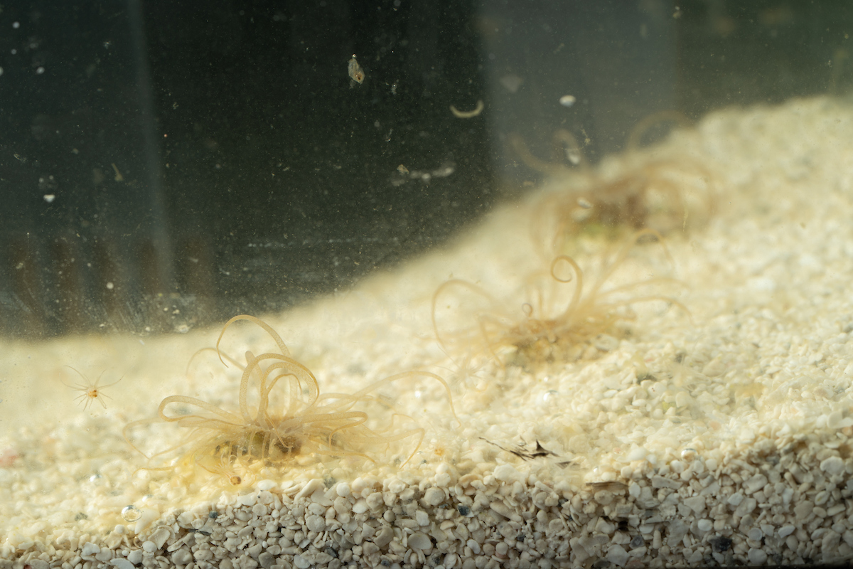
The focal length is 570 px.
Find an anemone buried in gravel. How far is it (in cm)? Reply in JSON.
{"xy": [278, 419], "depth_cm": 13.2}
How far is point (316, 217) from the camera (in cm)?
15.4
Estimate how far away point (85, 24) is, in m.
0.14
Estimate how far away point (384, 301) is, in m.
0.16
